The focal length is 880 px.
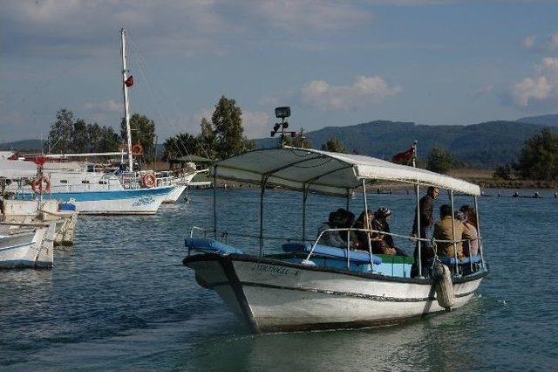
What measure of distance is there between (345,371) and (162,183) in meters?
52.4

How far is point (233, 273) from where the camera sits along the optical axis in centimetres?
1656

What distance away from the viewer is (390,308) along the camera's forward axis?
59.8ft

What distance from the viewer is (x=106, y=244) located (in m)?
39.3

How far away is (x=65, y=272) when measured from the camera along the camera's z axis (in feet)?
91.8

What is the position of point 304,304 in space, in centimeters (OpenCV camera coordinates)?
(50, 229, 1705)

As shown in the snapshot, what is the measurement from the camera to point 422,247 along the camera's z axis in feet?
66.6

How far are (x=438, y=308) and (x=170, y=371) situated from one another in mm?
6970

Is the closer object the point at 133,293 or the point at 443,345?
the point at 443,345

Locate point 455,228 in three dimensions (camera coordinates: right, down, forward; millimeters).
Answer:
(4162, 997, 20734)

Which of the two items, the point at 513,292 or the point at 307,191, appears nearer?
the point at 307,191

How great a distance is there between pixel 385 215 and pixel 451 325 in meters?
2.96

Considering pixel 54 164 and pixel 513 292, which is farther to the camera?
pixel 54 164

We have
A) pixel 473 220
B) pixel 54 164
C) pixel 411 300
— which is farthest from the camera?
pixel 54 164

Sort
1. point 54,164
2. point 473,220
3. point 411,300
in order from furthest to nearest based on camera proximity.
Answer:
point 54,164, point 473,220, point 411,300

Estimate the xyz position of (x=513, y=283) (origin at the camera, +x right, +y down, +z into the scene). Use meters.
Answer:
(7.39, 3.07, 27.78)

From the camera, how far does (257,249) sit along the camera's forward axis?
34.6 meters

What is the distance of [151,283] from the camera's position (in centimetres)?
2620

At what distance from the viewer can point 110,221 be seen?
182 feet

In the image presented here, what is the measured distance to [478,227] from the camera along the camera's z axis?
21.7m

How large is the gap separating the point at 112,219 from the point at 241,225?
944cm

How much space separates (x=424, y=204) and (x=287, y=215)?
1713 inches

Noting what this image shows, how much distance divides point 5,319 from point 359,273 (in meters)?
8.31
